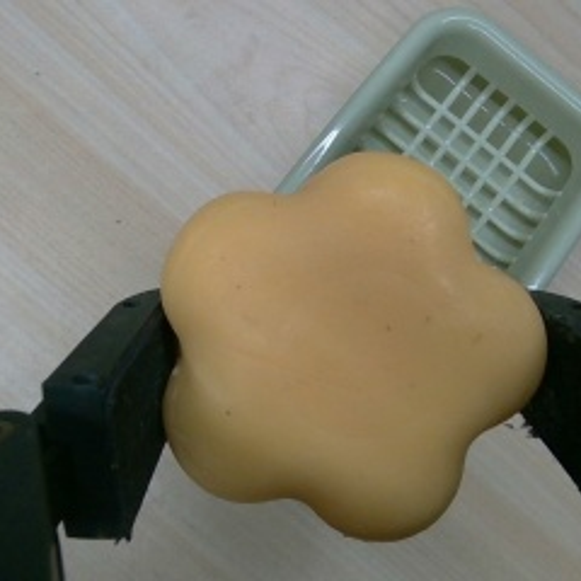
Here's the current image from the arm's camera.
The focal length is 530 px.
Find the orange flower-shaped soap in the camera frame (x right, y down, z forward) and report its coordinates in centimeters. [0.9, 0.7, 7.6]
